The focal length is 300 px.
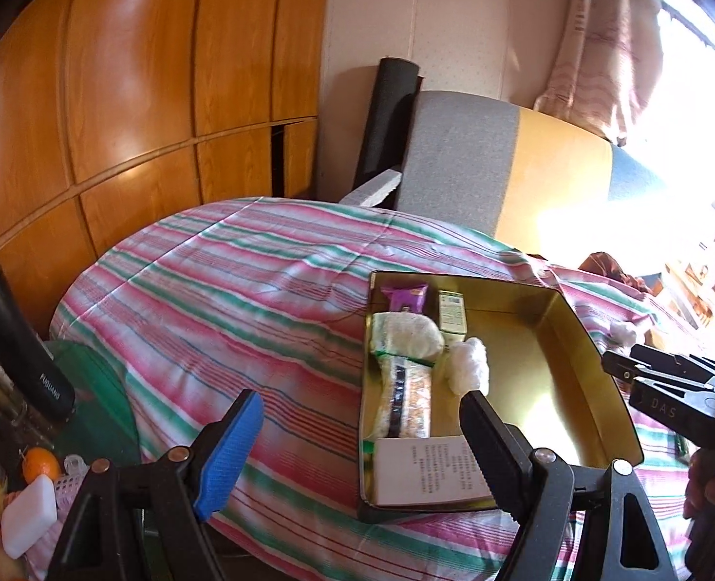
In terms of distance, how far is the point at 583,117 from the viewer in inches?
29.59

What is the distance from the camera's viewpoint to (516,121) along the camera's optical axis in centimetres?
81.4

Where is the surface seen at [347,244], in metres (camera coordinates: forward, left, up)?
(0.517, 0.018, 0.080)

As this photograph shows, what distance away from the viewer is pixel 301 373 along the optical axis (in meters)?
0.29

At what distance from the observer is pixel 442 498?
5.79 inches

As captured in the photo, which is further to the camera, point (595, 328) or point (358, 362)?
point (595, 328)

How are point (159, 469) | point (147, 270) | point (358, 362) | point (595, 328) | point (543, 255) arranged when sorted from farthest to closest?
point (543, 255)
point (147, 270)
point (595, 328)
point (358, 362)
point (159, 469)

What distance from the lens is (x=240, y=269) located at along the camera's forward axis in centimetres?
44.7

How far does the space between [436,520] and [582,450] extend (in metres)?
0.18

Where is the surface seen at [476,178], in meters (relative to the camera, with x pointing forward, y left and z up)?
(0.930, -0.409, 0.392)

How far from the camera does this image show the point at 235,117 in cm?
80.3

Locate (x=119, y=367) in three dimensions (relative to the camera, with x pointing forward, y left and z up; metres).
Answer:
(0.266, 0.286, -0.086)

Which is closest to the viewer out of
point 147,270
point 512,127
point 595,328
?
point 595,328

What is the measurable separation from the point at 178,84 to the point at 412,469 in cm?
92.9

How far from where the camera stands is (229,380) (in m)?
0.28

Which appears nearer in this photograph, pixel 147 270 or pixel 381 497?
pixel 381 497

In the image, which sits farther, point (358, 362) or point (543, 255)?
point (543, 255)

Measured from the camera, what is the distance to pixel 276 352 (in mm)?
316

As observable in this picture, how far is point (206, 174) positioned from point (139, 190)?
24.9 cm

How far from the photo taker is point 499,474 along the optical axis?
0.07m

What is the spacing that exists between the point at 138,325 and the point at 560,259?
1.21 meters

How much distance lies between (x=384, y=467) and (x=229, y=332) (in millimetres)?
248

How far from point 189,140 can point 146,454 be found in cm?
80.2
